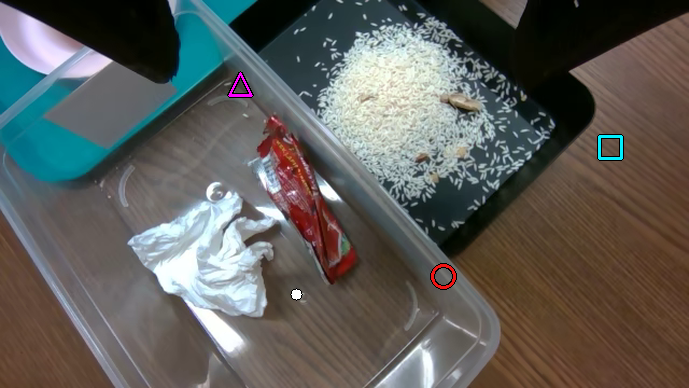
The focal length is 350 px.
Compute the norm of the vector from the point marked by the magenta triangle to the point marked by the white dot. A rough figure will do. Roughly 20 centimeters.
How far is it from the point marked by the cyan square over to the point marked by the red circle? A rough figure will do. Roughly 22 centimeters.
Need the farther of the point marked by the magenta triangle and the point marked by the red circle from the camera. The point marked by the magenta triangle.
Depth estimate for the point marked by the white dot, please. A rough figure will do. Roughly 29 centimeters.
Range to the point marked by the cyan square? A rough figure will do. Roughly 30 centimeters.
